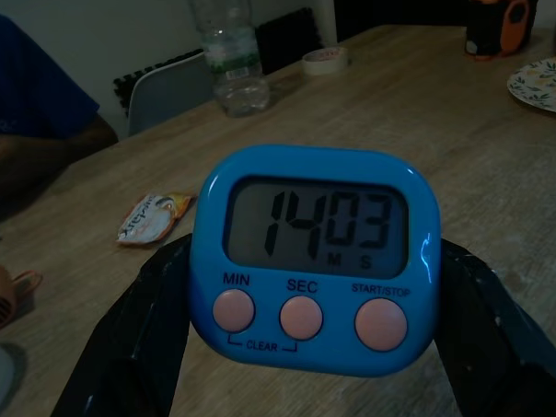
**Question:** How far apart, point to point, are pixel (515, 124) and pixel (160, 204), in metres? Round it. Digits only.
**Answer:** 0.39

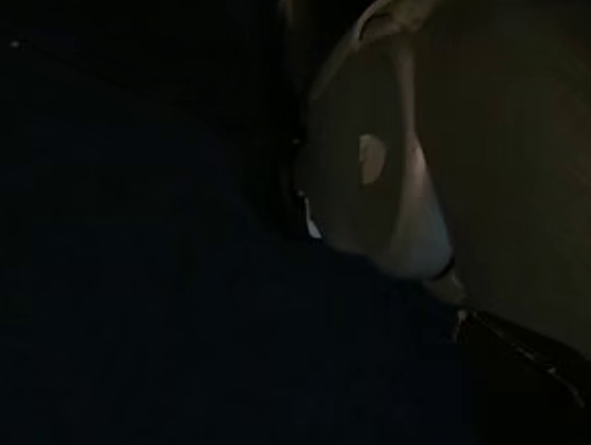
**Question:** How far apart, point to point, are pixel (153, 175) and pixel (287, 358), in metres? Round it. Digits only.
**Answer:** 0.19

